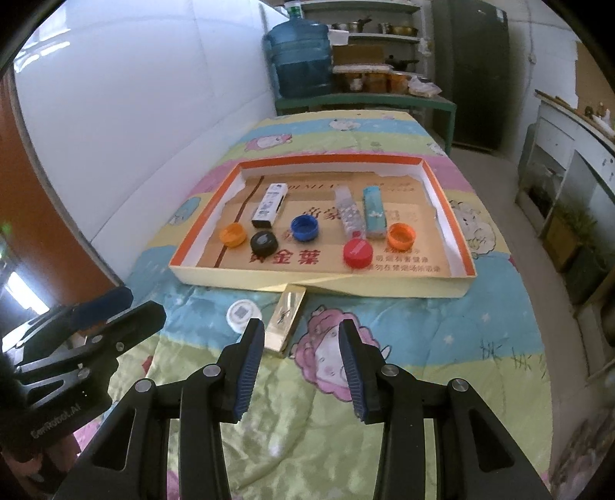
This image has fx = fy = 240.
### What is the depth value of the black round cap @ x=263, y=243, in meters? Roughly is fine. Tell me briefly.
Somewhere near 0.25 m.

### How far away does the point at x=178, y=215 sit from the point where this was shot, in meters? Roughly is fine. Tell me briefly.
Looks like 0.34 m.

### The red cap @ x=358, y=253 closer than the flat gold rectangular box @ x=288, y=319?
nope

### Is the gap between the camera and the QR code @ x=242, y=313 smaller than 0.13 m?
nope

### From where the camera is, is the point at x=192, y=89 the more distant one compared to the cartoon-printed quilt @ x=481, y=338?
yep

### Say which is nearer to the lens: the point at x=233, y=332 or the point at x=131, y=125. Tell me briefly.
The point at x=233, y=332.

